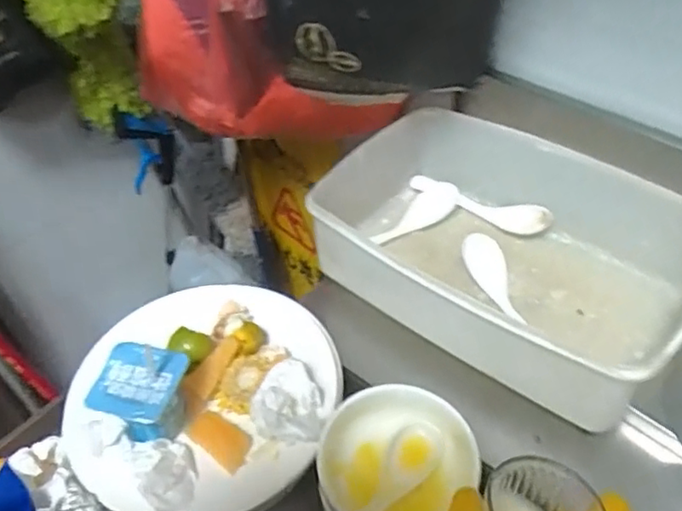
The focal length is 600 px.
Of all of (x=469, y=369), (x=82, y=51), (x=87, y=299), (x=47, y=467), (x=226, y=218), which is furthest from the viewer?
(x=87, y=299)

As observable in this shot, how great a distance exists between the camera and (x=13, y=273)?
3.987 ft

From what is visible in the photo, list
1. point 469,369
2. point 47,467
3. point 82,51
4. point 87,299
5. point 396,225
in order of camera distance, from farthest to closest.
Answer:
point 87,299, point 82,51, point 396,225, point 469,369, point 47,467

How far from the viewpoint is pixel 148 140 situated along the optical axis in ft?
3.40

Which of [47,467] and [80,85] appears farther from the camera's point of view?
[80,85]

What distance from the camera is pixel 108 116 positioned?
964mm

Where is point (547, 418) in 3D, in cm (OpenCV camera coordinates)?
(18.3, 14.4, 53.6)

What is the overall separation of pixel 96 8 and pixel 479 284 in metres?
0.55

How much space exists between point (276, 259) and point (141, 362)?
70.1 centimetres

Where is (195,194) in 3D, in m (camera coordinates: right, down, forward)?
(-0.252, -0.105, 1.043)

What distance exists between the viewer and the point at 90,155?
105.4cm

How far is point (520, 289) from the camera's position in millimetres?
623

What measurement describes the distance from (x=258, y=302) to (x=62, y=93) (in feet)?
1.83

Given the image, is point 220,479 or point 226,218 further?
point 226,218

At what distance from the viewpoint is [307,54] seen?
0.56 m

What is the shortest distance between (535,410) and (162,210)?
0.88 metres

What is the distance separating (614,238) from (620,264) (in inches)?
1.25

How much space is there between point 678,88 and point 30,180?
101.0 cm

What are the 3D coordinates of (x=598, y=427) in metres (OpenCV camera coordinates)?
(0.209, 0.140, 0.491)

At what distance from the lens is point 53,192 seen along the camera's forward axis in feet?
3.64

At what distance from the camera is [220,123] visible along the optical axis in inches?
28.34

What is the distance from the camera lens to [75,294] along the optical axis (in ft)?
4.20

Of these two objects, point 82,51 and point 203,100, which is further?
point 82,51
